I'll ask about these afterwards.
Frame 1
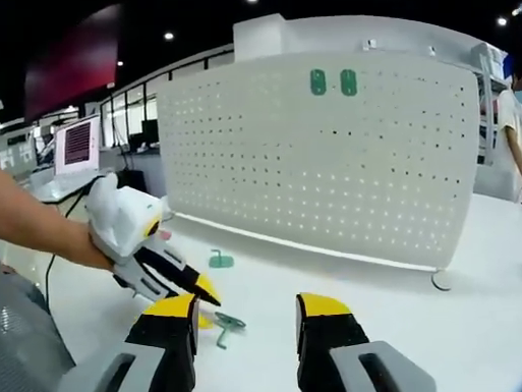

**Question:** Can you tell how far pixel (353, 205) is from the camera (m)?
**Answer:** around 0.352 meters

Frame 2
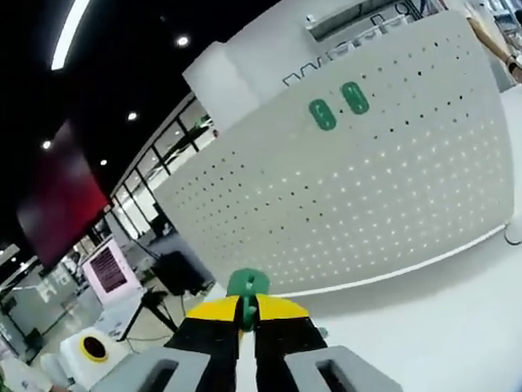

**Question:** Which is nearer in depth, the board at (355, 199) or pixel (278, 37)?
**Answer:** the board at (355, 199)

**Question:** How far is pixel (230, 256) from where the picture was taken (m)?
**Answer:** around 0.473 meters

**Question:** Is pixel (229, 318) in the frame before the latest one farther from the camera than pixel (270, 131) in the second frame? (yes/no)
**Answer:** no

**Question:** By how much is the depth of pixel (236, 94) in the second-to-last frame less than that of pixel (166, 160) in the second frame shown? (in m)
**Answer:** 3.960 meters

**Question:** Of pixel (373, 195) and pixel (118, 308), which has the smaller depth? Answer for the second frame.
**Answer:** pixel (373, 195)

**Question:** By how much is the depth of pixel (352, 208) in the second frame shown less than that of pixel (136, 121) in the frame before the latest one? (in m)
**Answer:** 4.531 meters

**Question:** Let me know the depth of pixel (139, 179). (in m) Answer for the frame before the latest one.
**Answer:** around 2.306 meters

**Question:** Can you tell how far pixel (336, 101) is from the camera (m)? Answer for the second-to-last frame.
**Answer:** around 0.310 meters

